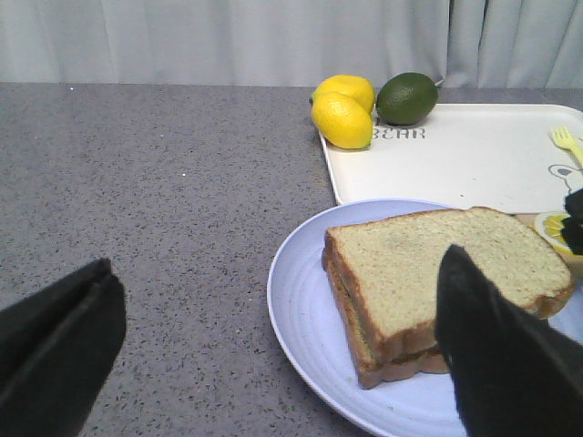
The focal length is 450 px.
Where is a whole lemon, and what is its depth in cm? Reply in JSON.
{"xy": [344, 123], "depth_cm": 51.2}
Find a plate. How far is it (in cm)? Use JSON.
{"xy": [415, 407], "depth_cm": 26.8}
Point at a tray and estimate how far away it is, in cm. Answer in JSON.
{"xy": [472, 155], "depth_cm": 53.8}
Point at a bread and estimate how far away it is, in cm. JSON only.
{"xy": [385, 259], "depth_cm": 30.9}
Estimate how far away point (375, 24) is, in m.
0.68
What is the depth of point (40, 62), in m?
0.67
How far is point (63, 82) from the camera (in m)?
0.69
